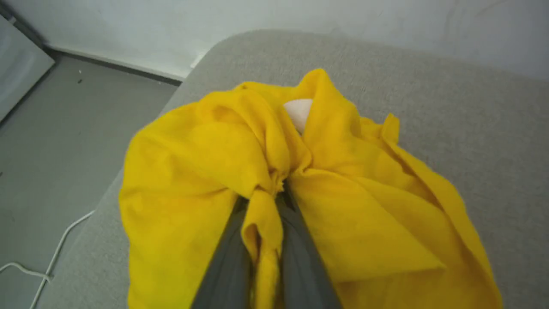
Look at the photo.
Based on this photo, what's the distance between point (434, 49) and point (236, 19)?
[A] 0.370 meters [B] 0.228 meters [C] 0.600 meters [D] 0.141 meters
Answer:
[A] 0.370 meters
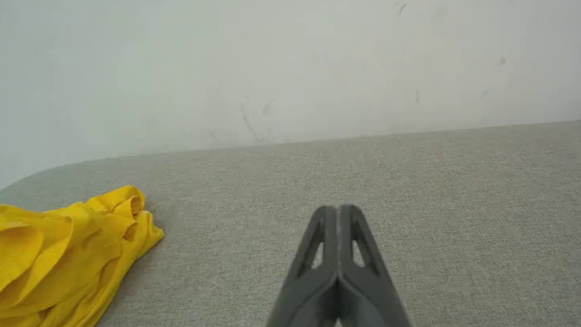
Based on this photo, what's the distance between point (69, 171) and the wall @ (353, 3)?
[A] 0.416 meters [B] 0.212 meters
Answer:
[A] 0.416 meters
